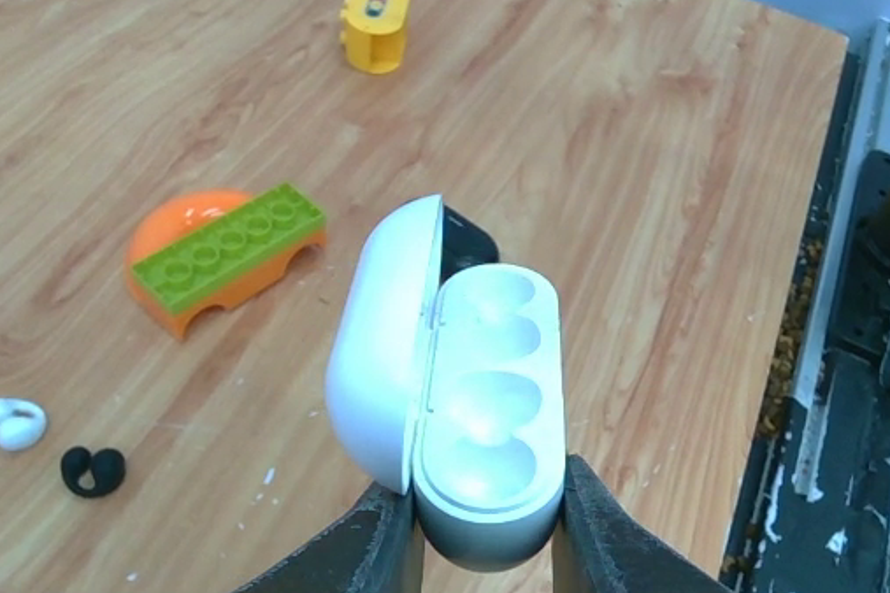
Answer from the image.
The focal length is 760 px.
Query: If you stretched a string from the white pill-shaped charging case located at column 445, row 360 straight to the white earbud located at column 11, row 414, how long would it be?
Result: roughly 11.6 inches
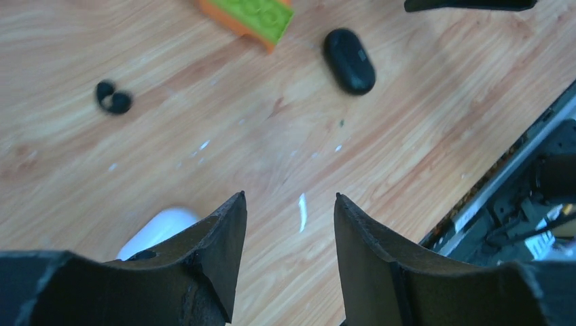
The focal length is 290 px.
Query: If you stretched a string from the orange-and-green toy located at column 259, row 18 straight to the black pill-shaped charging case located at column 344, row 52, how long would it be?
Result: roughly 3.3 inches
